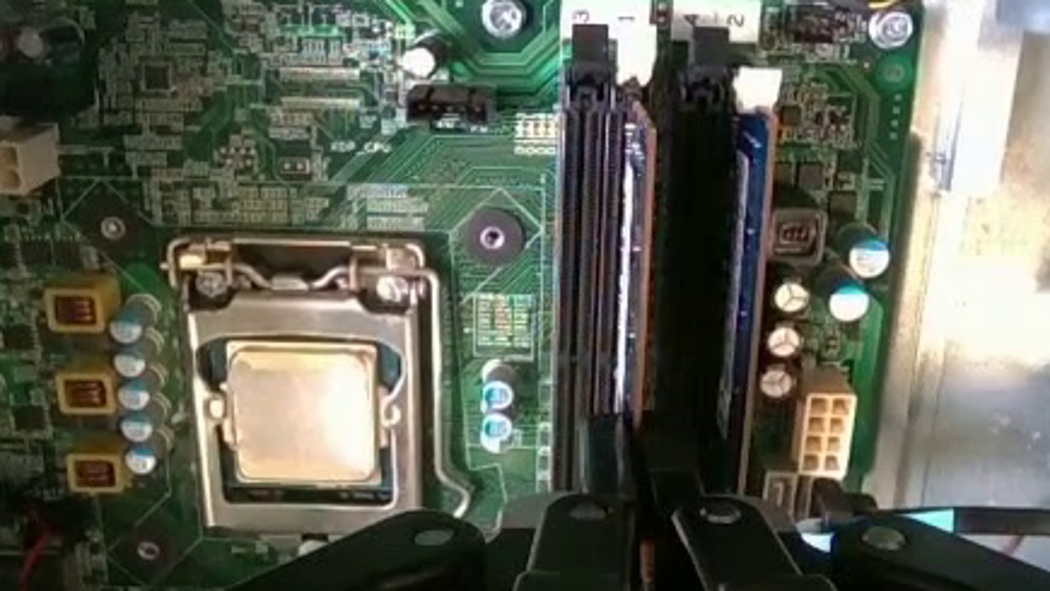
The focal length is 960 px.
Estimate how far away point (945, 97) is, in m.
0.190
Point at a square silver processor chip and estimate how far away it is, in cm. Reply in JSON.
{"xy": [300, 425], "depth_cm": 19.5}
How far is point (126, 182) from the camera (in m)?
0.185
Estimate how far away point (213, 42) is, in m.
0.178
